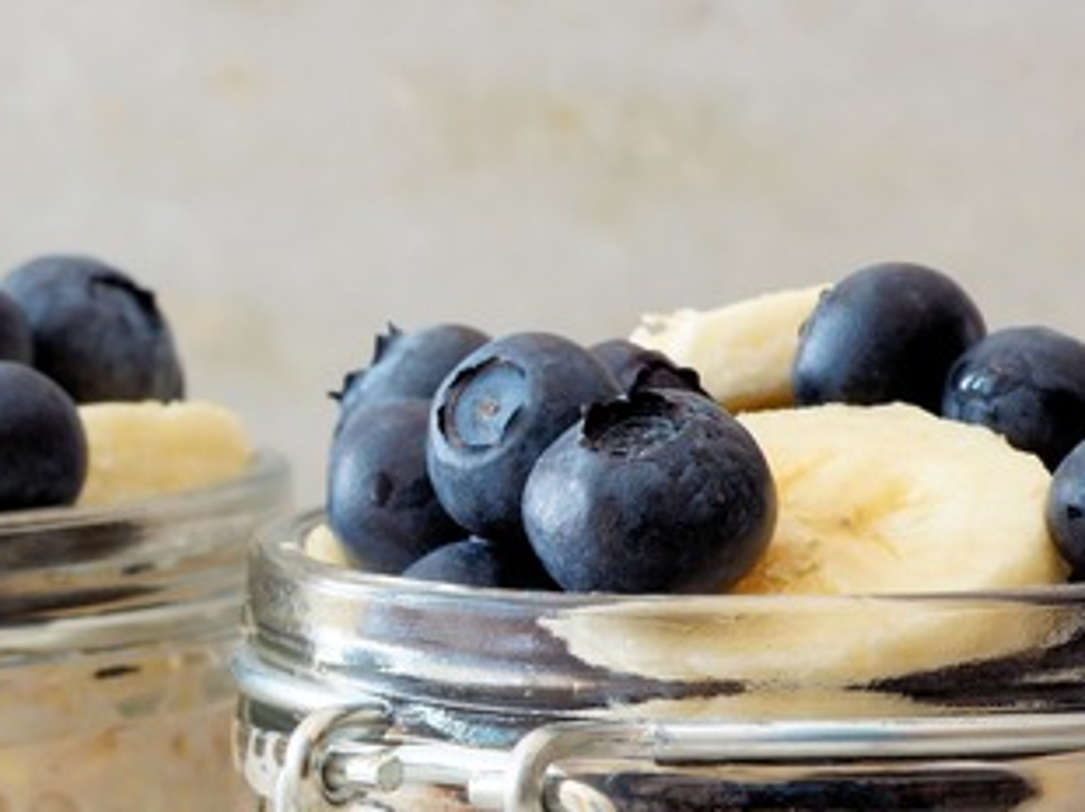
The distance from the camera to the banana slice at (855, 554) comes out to 0.349 meters.
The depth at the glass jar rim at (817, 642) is 0.335 meters.
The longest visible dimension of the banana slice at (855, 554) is 0.035 meters.
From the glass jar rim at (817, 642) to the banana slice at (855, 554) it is 0.016 meters.
